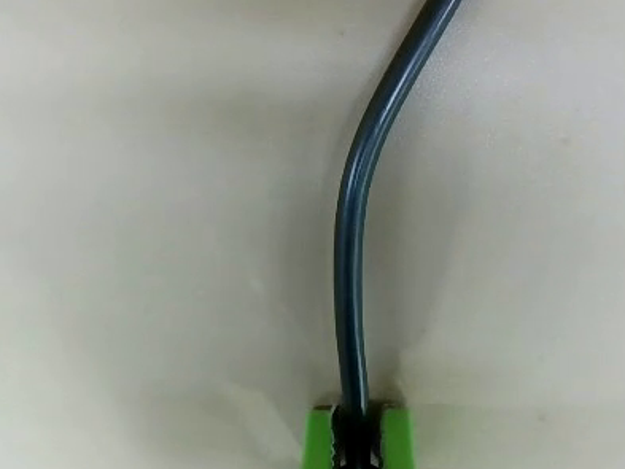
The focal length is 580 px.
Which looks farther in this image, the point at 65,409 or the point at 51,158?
the point at 65,409

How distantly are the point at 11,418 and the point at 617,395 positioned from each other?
0.614 feet

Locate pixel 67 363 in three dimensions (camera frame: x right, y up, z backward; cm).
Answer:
(-7.1, -3.6, -15.4)

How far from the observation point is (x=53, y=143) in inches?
5.27

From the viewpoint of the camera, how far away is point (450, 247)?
135 mm

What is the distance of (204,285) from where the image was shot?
0.143 meters

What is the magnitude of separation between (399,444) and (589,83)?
9.4 centimetres

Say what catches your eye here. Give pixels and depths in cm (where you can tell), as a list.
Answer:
- cable [355, 182]
- bench [75, 213]: 13.9 cm

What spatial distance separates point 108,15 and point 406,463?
0.398 ft

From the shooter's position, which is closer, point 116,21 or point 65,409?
point 116,21

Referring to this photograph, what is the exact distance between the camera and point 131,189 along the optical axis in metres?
0.136

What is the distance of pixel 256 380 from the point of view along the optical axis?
0.494 feet

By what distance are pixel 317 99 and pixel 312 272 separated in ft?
0.136

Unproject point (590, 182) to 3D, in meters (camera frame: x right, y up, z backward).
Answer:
(0.066, 0.014, -0.127)

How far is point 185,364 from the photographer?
0.494 feet

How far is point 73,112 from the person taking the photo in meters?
0.131

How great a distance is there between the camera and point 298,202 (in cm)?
13.4
